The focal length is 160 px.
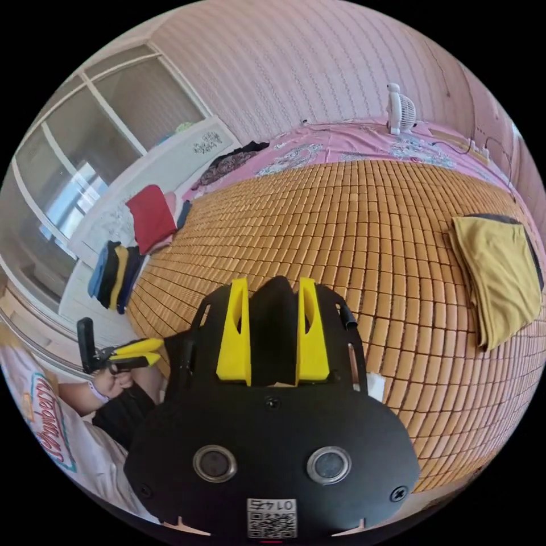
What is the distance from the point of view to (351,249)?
0.281 metres

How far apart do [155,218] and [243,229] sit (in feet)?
1.787

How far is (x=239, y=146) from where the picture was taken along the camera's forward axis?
4.841 ft

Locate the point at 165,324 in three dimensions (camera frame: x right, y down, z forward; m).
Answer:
(-0.311, 0.134, 0.385)

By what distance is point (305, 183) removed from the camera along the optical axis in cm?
47.2

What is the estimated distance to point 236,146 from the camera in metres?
1.448

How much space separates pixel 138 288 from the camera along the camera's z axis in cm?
62.2

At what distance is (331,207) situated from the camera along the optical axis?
14.27 inches

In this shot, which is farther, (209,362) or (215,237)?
(215,237)

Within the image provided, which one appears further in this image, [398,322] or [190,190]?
[190,190]

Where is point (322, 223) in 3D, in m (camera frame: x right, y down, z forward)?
(0.114, -0.125, 0.350)

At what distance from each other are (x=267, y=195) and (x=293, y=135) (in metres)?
1.038

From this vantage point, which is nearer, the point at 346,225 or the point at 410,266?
the point at 410,266

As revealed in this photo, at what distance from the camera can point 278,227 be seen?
40.9 centimetres

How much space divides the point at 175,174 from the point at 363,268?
5.187 ft

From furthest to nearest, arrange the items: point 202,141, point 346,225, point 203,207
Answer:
point 202,141, point 203,207, point 346,225

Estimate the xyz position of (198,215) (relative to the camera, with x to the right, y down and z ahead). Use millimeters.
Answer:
(-382, -314, 718)

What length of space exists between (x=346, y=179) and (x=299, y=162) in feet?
1.044

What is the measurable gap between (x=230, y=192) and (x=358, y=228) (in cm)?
64.0

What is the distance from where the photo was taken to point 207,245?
50.6 cm

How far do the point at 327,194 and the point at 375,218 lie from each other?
16.5 cm

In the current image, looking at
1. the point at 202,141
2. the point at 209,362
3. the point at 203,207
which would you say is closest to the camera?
the point at 209,362

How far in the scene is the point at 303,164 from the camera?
0.583 metres
